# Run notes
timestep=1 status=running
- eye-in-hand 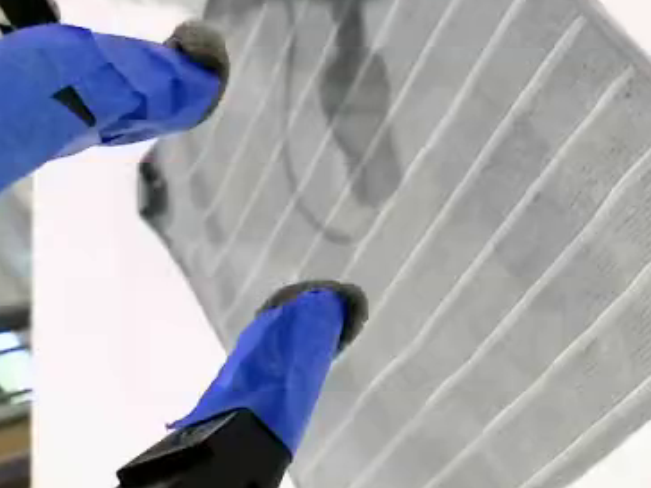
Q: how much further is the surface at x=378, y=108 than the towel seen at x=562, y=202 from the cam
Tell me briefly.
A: Roughly 70 millimeters farther from the camera.
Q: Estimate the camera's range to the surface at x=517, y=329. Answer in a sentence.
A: I'd say 305 millimeters.
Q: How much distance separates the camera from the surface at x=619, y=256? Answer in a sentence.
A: The surface at x=619, y=256 sits about 267 millimeters away.
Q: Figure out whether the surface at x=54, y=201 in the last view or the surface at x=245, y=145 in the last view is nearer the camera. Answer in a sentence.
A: The surface at x=245, y=145 in the last view is closer.
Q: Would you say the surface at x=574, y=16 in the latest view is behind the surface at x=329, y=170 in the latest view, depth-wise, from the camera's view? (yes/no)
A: no
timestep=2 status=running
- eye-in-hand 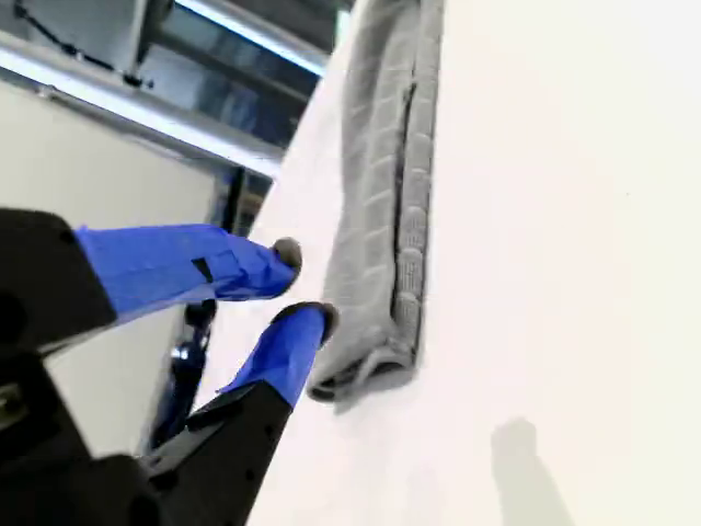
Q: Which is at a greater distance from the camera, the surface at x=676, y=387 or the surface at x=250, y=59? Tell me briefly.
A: The surface at x=250, y=59.
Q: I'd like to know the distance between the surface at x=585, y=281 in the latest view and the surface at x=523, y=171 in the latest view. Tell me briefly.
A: About 72 millimeters, straight-line.
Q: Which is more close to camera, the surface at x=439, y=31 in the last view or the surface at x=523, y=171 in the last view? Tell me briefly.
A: Should be the surface at x=523, y=171 in the last view.
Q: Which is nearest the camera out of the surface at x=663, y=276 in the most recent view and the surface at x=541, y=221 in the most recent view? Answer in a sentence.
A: I'd say the surface at x=663, y=276 in the most recent view.
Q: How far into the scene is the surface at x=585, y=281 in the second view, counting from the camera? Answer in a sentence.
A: It's about 172 millimeters away.
